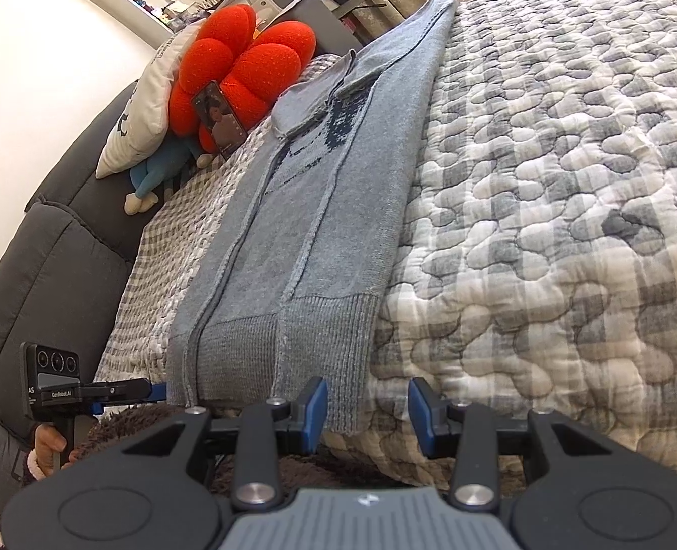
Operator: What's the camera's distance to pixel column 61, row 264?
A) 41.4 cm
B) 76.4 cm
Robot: B) 76.4 cm
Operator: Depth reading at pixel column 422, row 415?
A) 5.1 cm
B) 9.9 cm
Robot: B) 9.9 cm
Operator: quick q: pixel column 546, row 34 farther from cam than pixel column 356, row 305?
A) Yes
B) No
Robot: A) Yes
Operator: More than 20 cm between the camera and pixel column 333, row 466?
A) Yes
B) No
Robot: B) No
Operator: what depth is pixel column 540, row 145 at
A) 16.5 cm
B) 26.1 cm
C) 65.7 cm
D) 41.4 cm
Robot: A) 16.5 cm
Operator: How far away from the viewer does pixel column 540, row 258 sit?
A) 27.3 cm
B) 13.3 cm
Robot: B) 13.3 cm
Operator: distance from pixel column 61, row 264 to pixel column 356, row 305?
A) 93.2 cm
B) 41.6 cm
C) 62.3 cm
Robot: A) 93.2 cm
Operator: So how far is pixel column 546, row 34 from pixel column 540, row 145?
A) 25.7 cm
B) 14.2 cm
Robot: B) 14.2 cm
